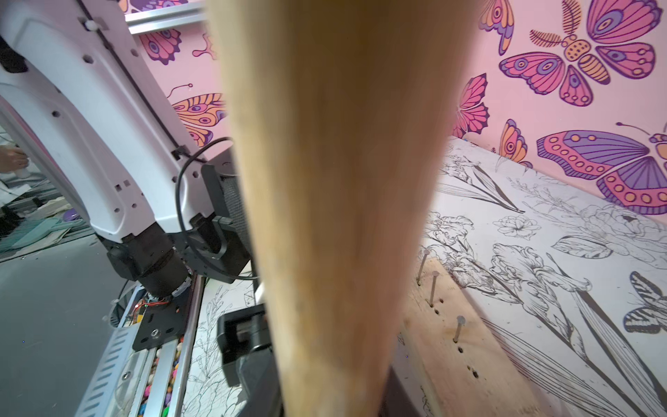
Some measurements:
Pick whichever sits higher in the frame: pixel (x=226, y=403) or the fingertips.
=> In the frame, the fingertips appear higher than pixel (x=226, y=403).
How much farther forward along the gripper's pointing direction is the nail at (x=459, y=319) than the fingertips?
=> Looks like 0.119 metres.
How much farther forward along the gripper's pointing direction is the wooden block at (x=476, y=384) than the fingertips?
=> Looks like 0.063 metres.
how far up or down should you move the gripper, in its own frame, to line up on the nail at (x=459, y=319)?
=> Go 0.134 metres down.
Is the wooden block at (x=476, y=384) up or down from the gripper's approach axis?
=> Move down.
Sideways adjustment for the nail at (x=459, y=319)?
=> 0.145 metres to the right.
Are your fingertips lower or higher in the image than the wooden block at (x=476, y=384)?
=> In the image, the fingertips appear higher than the wooden block at (x=476, y=384).
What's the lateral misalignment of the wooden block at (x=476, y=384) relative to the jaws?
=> Just about 0.135 metres to the right.
